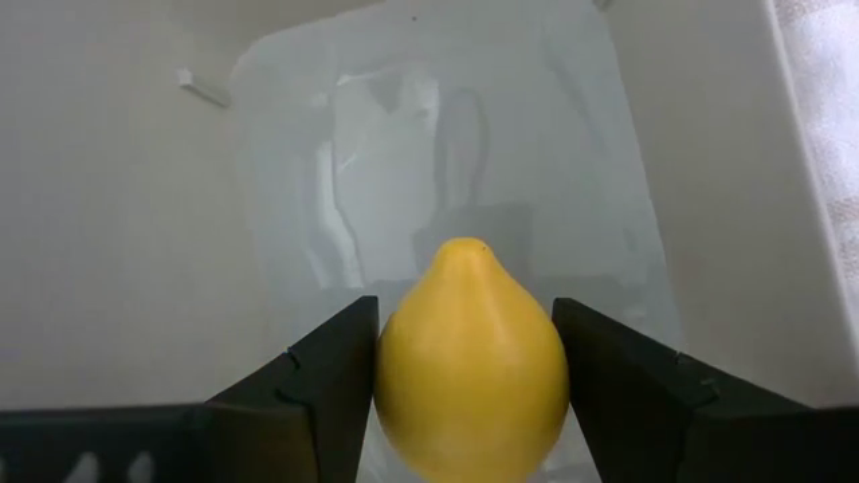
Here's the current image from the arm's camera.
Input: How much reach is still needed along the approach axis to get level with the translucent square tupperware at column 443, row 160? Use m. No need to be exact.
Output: 0.02 meters.
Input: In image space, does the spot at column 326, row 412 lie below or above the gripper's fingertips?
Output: Below.
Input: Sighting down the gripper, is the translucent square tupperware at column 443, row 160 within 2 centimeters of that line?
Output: No.
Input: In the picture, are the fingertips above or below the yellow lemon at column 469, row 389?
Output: Above.
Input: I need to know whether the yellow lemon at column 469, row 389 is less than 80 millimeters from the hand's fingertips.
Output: Yes.
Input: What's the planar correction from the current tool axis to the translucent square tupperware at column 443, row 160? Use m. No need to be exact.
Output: Left: 0.01 meters; up: 0.04 meters.
